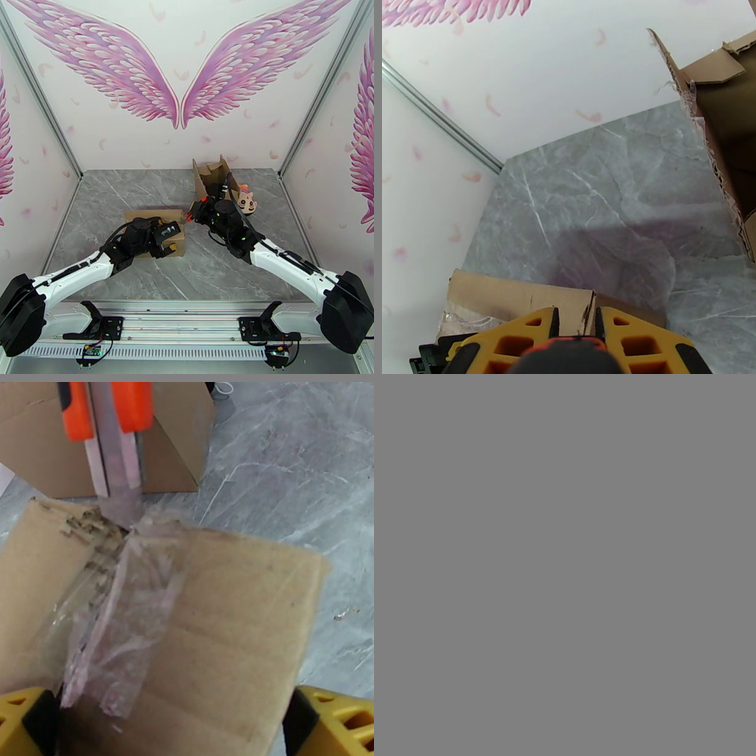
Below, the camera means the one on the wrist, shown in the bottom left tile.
### Along the line the hand is pointing, how far ahead of the fingertips does the tape at column 121, row 619 lie? (Unit: centimeters) Answer in a sentence.
The fingertips would draw even with the tape at column 121, row 619 after a forward move of 1.5 centimeters.

### Find the left/right offset of the orange knife at column 106, row 383 relative to the tips of the gripper. (Unit: centimeters) Answer in a sentence.
I need to move sideways to line up with the orange knife at column 106, row 383, and the move is 2.3 centimeters to the left.

### How far sideways must you move the gripper to be aligned with the tape at column 121, row 619? (Unit: centimeters) Answer in a sentence.
The side-to-side move that centers the gripper on the tape at column 121, row 619 is 1.8 centimeters to the left.

### What's the move from fingertips to the blade at column 121, row 483, per gripper axis? (Unit: centimeters) Answer in a sentence.
The displacement from the fingertips to the blade at column 121, row 483 in the end-effector frame is 1.9 centimeters to the left, 5.9 centimeters up and 4.2 centimeters forward.

### From the wrist camera's point of view, how high or low is the tape at column 121, row 619 relative to the gripper's aim? (Unit: centimeters) Answer in a sentence.
Measured in the wrist cam image, the tape at column 121, row 619's vertical distance from the end effector's aim line is 2.5 centimeters up.

